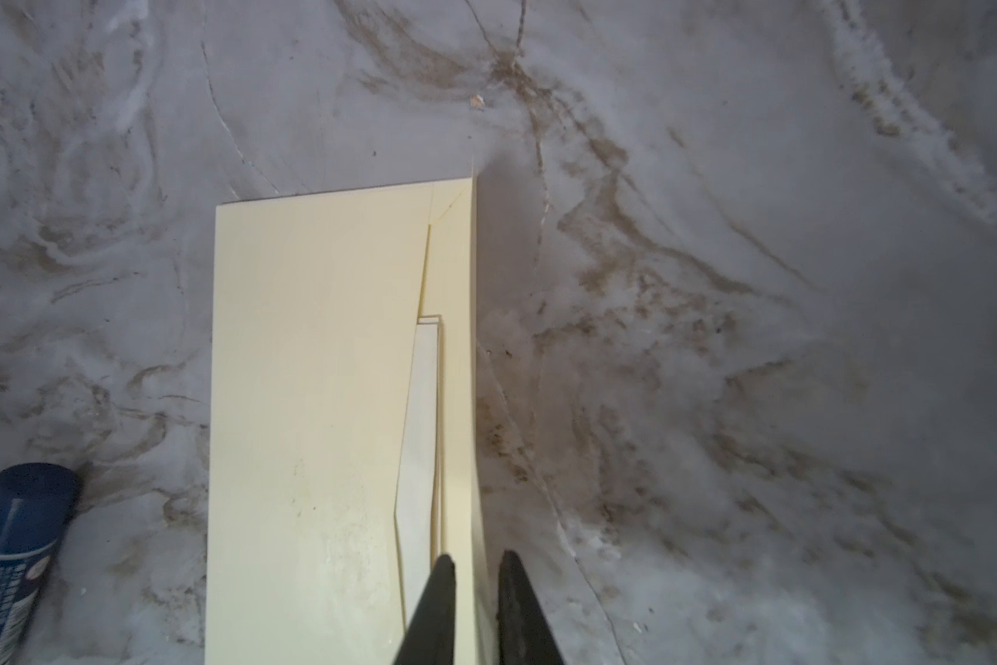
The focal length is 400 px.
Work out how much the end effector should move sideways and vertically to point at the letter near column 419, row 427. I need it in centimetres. 1.9 left and 0.2 up
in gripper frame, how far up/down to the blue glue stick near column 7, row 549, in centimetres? 5.0 down
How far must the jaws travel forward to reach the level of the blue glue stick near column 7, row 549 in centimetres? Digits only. 4.7
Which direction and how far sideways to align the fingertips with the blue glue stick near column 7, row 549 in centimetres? 18.6 left
